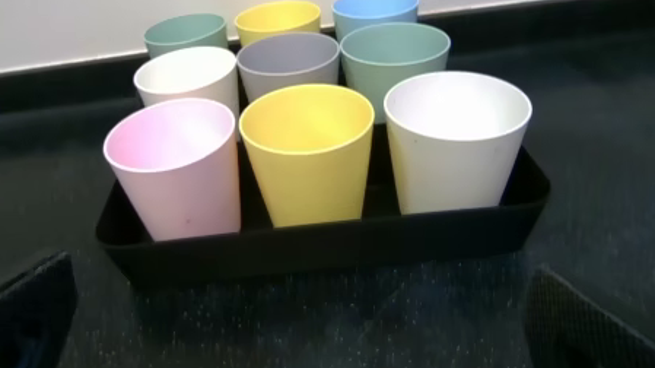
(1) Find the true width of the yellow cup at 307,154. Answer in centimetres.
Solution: 6.5 centimetres.
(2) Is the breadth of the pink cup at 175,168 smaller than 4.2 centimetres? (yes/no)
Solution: No.
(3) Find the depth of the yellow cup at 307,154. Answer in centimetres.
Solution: 23.5 centimetres.
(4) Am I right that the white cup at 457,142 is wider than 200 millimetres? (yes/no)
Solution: No.
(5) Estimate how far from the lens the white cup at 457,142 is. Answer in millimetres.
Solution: 233 millimetres.
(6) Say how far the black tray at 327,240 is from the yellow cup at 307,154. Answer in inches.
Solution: 2.3 inches.
